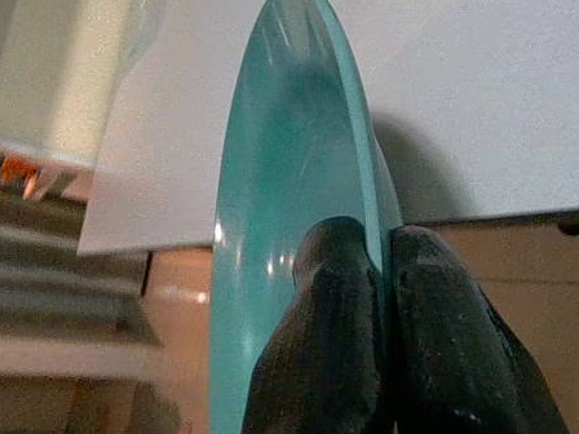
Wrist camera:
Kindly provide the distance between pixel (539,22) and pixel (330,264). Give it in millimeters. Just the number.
124

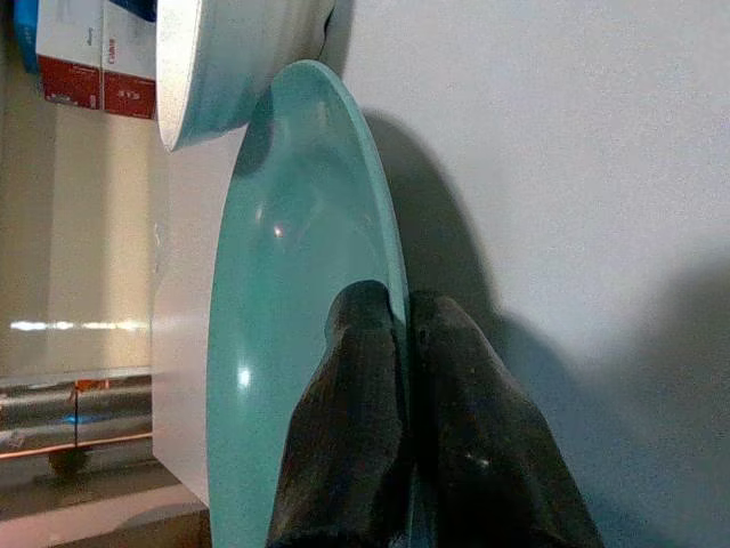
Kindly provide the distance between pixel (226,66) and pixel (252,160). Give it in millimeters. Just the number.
50

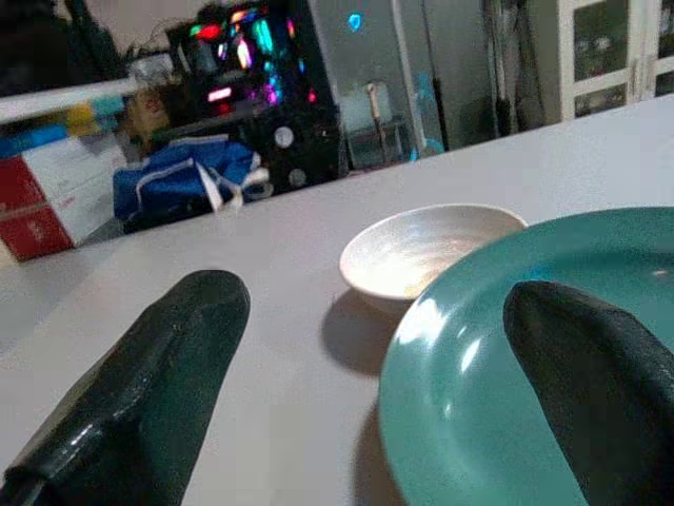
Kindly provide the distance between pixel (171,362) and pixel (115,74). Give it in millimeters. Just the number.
1217

